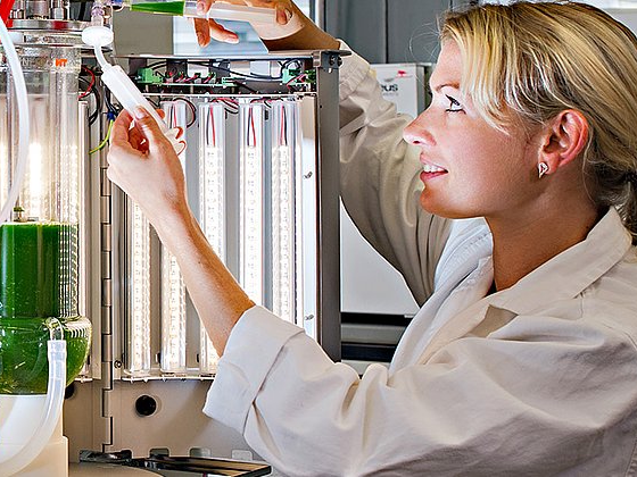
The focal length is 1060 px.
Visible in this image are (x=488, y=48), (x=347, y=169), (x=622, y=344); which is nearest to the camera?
(x=622, y=344)

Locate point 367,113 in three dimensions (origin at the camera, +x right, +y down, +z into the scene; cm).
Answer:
(8, -20, 169)

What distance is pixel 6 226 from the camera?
3.84 ft

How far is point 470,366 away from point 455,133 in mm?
328

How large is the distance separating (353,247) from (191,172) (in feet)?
6.45

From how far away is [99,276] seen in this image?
1.34 meters

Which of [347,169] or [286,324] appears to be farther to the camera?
[347,169]

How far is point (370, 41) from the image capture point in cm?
351

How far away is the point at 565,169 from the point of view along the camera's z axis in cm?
134

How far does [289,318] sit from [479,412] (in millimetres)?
343

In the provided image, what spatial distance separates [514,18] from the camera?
1332 millimetres

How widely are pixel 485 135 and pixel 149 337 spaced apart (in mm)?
501

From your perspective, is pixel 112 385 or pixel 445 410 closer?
pixel 445 410

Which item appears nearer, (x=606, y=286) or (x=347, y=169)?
(x=606, y=286)

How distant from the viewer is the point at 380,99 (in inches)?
67.8

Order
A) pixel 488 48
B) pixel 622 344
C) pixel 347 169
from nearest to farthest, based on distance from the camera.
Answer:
pixel 622 344 < pixel 488 48 < pixel 347 169

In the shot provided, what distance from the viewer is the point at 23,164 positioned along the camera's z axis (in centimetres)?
94

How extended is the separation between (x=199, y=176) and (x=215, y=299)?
22 centimetres

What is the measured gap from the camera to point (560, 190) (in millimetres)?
1347

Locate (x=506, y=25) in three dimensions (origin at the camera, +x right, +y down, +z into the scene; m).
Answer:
(0.24, -0.27, 1.32)

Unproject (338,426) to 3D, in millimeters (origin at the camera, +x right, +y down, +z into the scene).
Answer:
(21, 200, 1124)

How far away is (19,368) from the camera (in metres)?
1.16

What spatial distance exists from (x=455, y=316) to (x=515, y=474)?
29cm
